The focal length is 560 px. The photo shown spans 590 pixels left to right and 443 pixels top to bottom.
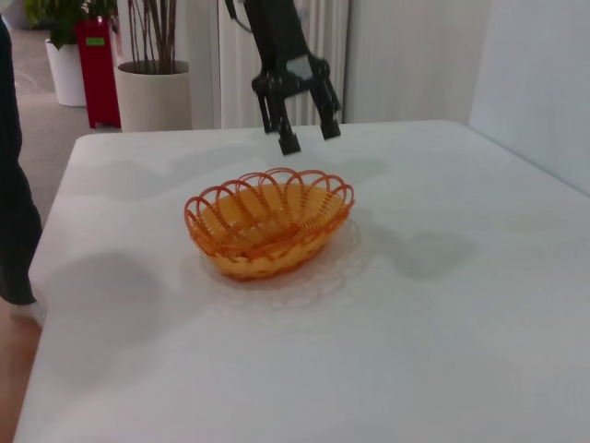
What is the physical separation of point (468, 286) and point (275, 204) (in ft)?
0.662

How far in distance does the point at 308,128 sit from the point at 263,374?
576mm

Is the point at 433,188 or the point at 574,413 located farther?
the point at 433,188

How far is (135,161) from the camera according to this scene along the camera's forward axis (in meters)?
0.724

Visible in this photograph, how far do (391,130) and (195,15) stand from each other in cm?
111.5

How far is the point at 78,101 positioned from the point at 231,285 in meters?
3.303

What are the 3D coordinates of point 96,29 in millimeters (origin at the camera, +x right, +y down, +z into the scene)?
(-1068, -1010, 2946)

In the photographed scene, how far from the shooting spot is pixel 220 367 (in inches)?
14.47

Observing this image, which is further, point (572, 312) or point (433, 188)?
point (433, 188)

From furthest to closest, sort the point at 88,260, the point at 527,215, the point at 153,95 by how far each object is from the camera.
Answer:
the point at 153,95 > the point at 527,215 > the point at 88,260

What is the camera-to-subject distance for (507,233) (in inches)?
22.04

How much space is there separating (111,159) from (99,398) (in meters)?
0.449

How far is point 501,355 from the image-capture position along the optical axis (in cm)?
38.5

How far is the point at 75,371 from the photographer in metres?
0.363

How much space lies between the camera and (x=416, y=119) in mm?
1149

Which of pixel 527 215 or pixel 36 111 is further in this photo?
pixel 36 111

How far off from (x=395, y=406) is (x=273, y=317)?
0.390ft

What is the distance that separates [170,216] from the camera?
57.5 cm

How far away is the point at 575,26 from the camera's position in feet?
2.221

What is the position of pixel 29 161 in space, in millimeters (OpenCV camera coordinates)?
(-1280, -290, 2664)

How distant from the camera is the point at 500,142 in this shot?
2.758ft

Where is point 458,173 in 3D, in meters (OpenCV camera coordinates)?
(0.201, -0.063, 0.715)

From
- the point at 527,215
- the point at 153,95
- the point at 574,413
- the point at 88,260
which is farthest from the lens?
the point at 153,95
